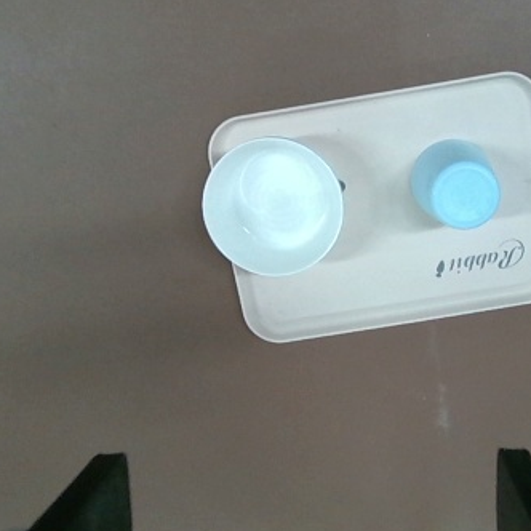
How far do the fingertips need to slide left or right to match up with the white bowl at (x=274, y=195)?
Just about 64 millimetres to the left.
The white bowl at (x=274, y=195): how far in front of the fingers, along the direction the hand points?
405 millimetres or so.
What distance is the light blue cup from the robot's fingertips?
Around 354 millimetres to the light blue cup.
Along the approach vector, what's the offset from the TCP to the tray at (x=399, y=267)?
Approx. 430 millimetres.
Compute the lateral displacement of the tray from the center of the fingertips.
Something like 51 millimetres to the right.
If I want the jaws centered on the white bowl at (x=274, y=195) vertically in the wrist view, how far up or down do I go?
Moving 56 millimetres up aligns it.
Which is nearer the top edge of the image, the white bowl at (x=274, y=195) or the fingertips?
The white bowl at (x=274, y=195) is nearer the top of the image than the fingertips.
